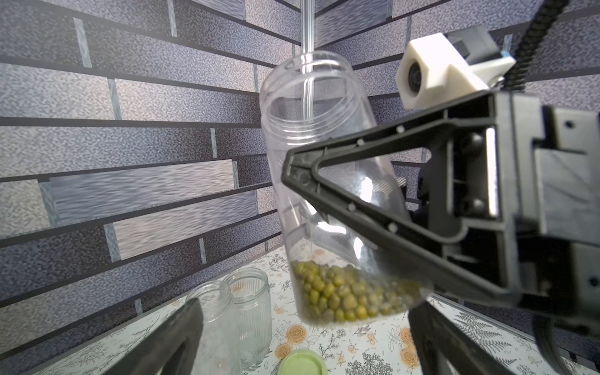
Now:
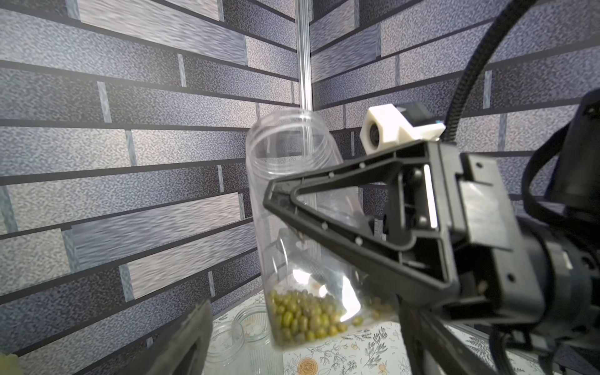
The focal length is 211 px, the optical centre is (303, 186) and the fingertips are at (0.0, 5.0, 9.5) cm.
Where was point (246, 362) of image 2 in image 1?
[234, 324]
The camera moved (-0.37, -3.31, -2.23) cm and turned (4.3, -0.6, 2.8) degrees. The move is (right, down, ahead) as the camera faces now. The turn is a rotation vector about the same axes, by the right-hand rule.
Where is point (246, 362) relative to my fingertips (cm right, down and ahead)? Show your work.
In image 1: (234, 324)
Lens distortion: small, but non-square pixels can throw off triangulation
Depth ≈ 27.1 cm
Right of the camera ≈ -7.3 cm
Down from the camera ≈ 21.3 cm
From the fingertips = (right, down, depth) − fingertips = (-7.3, 21.3, 27.1) − (0.0, 5.0, 9.5) = (-7.3, 16.3, 17.6) cm
Between the fingers? no
